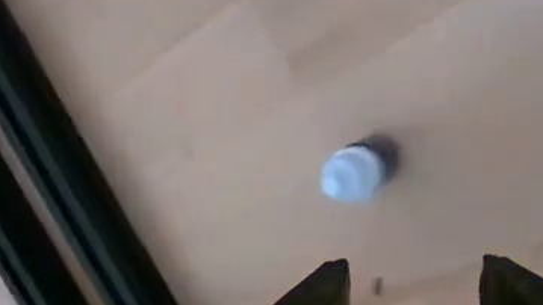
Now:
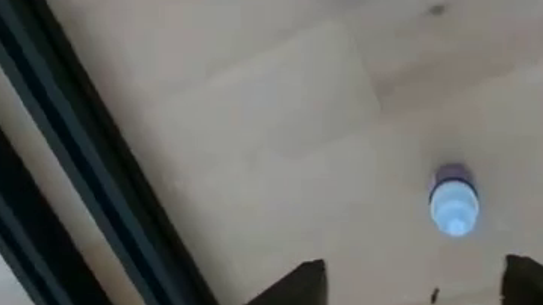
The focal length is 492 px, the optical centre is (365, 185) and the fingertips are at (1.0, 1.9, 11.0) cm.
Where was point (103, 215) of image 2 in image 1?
[61, 215]
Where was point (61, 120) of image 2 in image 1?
[19, 121]
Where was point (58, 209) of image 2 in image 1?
[37, 214]
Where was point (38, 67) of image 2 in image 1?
out of view
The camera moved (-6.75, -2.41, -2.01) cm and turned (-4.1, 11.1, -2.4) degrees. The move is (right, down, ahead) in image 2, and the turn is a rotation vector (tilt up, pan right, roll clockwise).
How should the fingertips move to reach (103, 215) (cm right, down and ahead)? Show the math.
In image 1: (61, 215)
Lens distortion: small
Without the rotation = (61, 215) rotated by (4.1, -11.1, 2.4) degrees = (-91, 165)
Shift in x = -91 - 103 = -194 px
Pixels from centre = -91 - 365 = -456 px
Depth = (focal length * move right - pixels from centre * move ahead) / shift = (492 * (-6.75) - (-456) * (-2.01)) / (-194) = (-3321 - 916.56) / (-194) = -4237.56 / (-194) = 21.8 cm
Right of the camera = (x - centre x) * depth / focal length = (103 - 365) * 21.8 / 492 = -11.6 cm
Down from the camera = (y - centre y) * depth / focal length = (215 - 185) * 21.8 / 492 = 1.3 cm
Offset = (right, down, depth) - fingertips = (-11.6, 1.3, 21.8) - (1.0, 1.9, 11.0) = (-12.6, -0.6, 10.8) cm
If I closed now, would that point be between the fingertips? no
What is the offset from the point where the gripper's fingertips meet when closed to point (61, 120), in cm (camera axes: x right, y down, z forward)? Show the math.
In image 1: (19, 121)
Lens distortion: small
Without the rotation = (19, 121) rotated by (4.1, -11.1, 2.4) degrees = (-151, 50)
Shift in x = -151 - 61 = -212 px
Pixels from centre = -151 - 365 = -516 px
Depth = (focal length * move right - pixels from centre * move ahead) / shift = (492 * (-6.75) - (-516) * (-2.01)) / (-212) = (-3321 - 1037.16) / (-212) = -4358.16 / (-212) = 20.6 cm
Right of the camera ≈ -12.9 cm
Down from the camera ≈ -2.8 cm
Offset = (right, down, depth) - fingertips = (-12.9, -2.8, 20.6) - (1.0, 1.9, 11.0) = (-13.9, -4.7, 9.6) cm
If I closed now, would that point be between the fingertips? no
